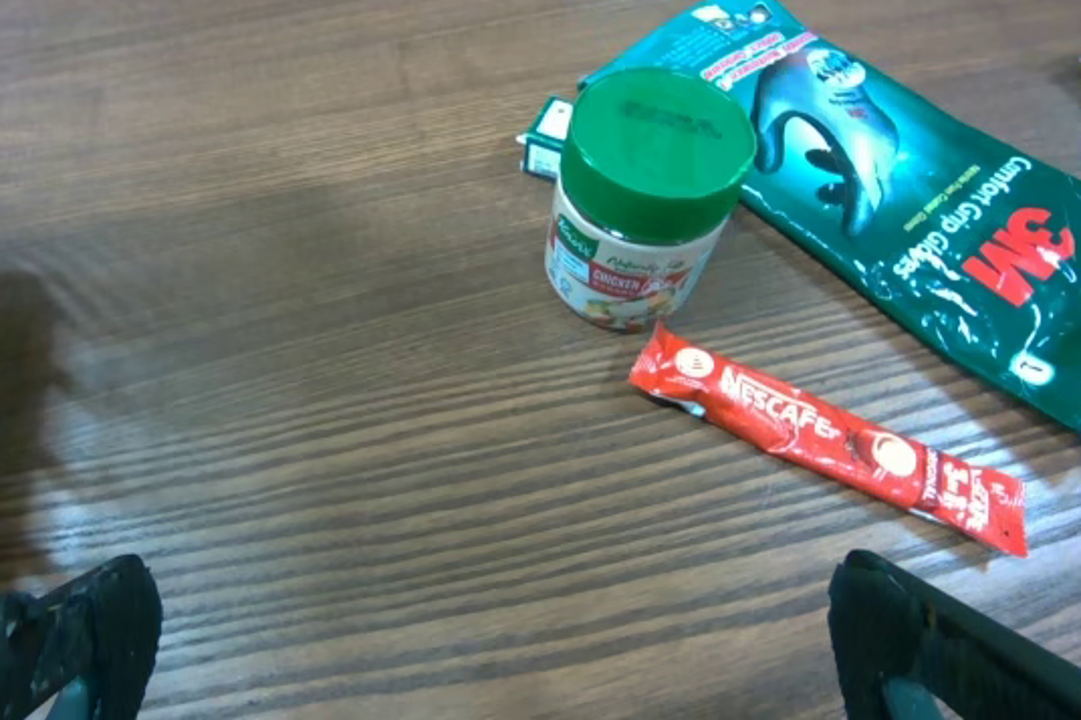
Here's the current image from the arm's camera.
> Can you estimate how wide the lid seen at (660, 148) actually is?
About 6.1 centimetres
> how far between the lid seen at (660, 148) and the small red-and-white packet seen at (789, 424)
About 11.6 centimetres
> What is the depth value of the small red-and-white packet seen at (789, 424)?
About 25.2 centimetres
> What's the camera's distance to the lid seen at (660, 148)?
About 22.3 centimetres
